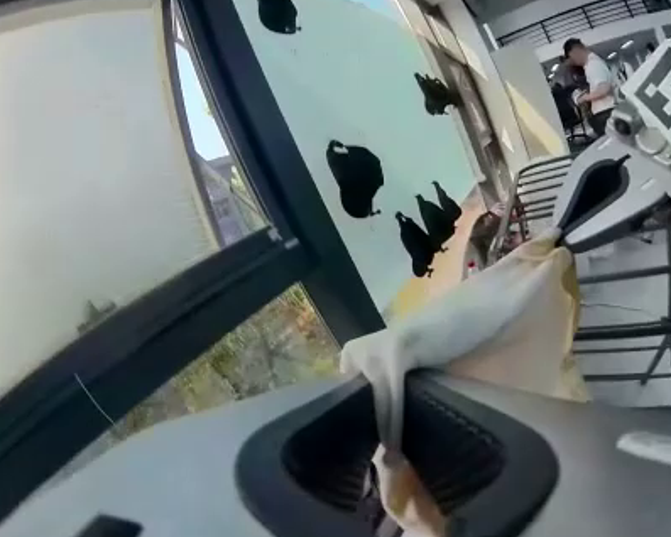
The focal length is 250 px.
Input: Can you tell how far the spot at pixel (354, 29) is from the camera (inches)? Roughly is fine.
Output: 33 inches
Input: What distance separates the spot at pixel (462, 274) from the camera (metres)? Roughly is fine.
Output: 1.11 metres
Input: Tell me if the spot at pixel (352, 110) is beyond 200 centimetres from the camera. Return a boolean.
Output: False
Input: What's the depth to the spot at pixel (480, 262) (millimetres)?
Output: 1052 millimetres
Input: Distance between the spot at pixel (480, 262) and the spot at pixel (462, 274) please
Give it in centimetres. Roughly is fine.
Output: 11 centimetres
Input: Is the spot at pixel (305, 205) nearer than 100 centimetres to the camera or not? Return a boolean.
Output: True
